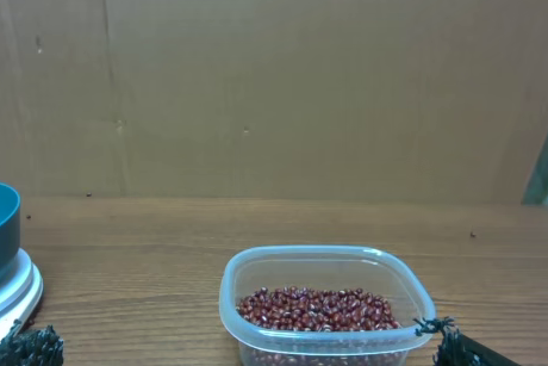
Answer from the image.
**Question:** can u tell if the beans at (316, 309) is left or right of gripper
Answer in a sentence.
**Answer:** In this image, the beans at (316, 309) sits on the gripper's right.

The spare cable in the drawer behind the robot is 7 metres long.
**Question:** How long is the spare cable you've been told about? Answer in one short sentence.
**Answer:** The spare cable is 7 metres long.

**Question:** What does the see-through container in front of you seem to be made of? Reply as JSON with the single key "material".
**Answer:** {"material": "plastic"}

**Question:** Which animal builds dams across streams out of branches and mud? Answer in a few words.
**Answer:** The beaver

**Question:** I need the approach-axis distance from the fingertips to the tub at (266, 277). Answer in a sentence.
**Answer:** Looking down the gripper's axis, the fingertips are behind the tub at (266, 277) by 8.8 in.

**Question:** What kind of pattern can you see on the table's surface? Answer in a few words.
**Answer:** Wood grain

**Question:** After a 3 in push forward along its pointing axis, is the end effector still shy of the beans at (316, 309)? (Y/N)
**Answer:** Y

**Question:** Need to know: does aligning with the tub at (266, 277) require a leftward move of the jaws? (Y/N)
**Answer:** N

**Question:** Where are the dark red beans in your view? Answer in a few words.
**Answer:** In the clear container

